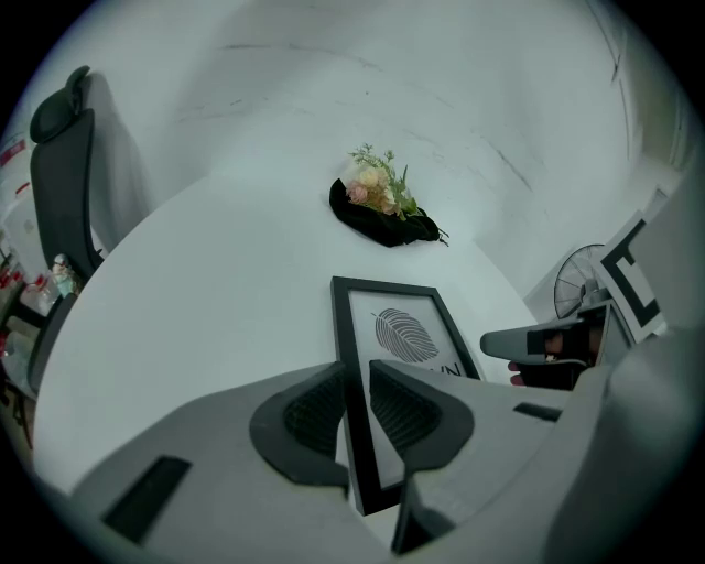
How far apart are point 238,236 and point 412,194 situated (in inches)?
17.63

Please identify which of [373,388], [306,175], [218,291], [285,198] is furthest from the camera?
[306,175]

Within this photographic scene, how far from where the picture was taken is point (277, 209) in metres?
0.27

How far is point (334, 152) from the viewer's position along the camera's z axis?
0.34 metres

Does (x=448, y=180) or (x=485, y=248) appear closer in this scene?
(x=448, y=180)

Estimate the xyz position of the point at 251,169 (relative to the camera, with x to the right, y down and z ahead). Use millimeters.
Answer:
(-248, -272, 324)

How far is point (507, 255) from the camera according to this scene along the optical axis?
2.285 ft

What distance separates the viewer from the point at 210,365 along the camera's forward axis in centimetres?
10.0

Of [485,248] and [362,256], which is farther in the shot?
[485,248]

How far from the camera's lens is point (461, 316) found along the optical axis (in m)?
0.24

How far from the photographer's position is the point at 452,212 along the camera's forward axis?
0.49 m

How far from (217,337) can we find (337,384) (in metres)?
0.11

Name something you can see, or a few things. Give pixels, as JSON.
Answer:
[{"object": "grilled fan", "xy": [577, 290]}]

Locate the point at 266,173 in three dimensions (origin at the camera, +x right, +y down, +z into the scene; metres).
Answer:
(-0.215, -0.263, 0.341)

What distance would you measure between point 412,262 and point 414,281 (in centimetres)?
5.1

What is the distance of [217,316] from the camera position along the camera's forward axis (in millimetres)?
126

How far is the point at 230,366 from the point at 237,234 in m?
0.18

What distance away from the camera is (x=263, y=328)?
13.7 centimetres
